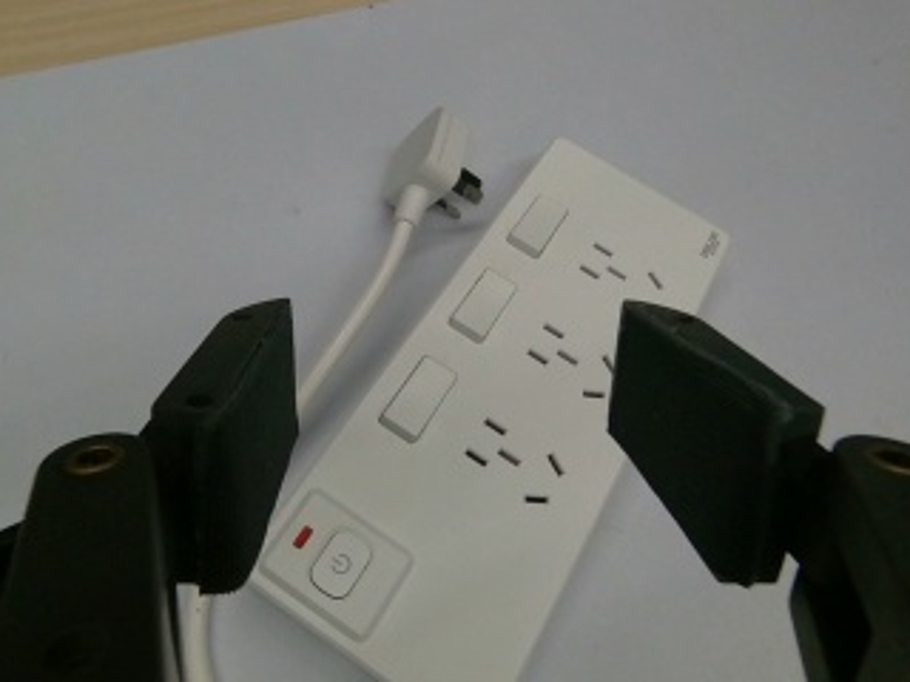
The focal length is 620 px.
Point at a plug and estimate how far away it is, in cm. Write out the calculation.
Pixel: (427, 174)
Edges: (386, 180), (463, 158)
Span in pixels = sqrt((463 - 386)^2 + (180 - 158)^2) = 80 px
Physical span: about 3.4 cm
Depth = focal length * physical span / span in pixels = 620 * 3.4 / 80 = 26.4 cm
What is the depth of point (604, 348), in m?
0.224
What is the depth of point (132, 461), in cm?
7.0
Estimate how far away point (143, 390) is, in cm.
22.1
